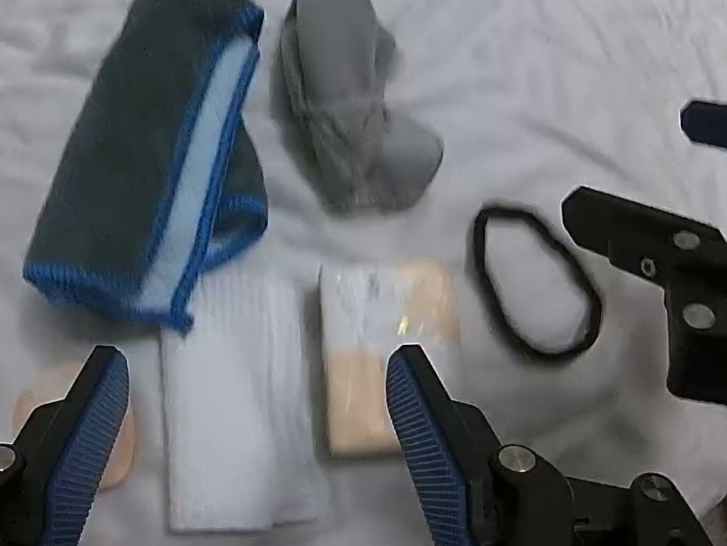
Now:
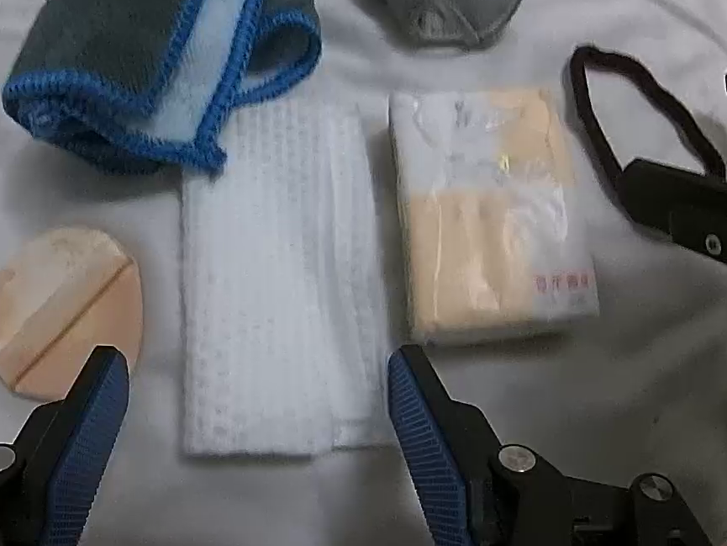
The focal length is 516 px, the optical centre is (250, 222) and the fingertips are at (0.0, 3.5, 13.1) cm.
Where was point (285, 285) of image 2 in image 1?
[238, 413]
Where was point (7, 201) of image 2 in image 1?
[23, 336]
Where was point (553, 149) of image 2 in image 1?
[443, 312]
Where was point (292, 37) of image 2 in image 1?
[244, 218]
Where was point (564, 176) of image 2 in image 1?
[449, 334]
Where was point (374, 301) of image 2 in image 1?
[302, 426]
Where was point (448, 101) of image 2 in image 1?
[364, 275]
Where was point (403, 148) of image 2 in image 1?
[326, 313]
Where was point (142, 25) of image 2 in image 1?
[130, 226]
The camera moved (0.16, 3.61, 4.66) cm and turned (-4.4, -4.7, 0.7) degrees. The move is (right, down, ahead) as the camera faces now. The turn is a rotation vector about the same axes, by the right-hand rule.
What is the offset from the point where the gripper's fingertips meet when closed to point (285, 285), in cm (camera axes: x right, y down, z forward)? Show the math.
In image 1: (238, 413)
Lens distortion: too large to triangulate
Depth by eye ≈ 12.3 cm
Right of the camera = (x − centre x) × depth / focal length = (285 − 250) × 12.3 / 516 = 0.8 cm
Down from the camera = (y − centre y) × depth / focal length = (285 − 222) × 12.3 / 516 = 1.5 cm
From the fingertips = (right, down, depth) − fingertips = (0.8, 1.5, 12.3) − (0.0, 3.5, 13.1) = (0.8, -2.0, -0.8) cm
Between the fingers? no
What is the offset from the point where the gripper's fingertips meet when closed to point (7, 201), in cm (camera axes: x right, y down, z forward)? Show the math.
In image 1: (23, 336)
Lens distortion: too large to triangulate
Depth by eye ≈ 14.0 cm
Right of the camera ≈ -7.1 cm
Down from the camera ≈ -0.6 cm
From the fingertips = (right, down, depth) − fingertips = (-7.1, -0.6, 14.0) − (0.0, 3.5, 13.1) = (-7.1, -4.1, 0.9) cm
Between the fingers? no
